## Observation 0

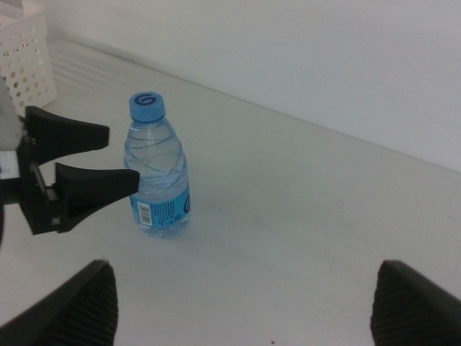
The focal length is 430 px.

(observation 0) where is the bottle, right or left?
left
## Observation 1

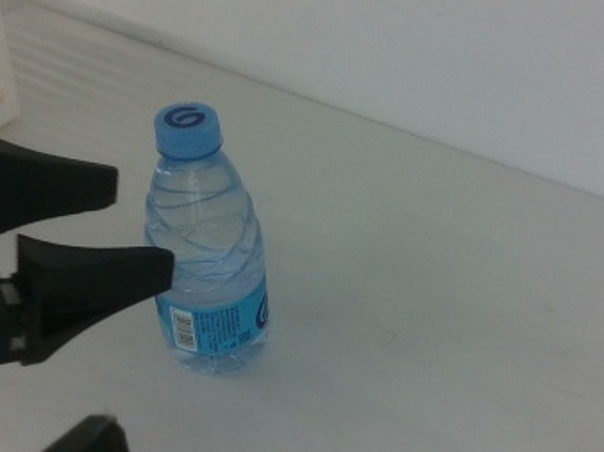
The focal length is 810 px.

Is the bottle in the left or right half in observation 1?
left
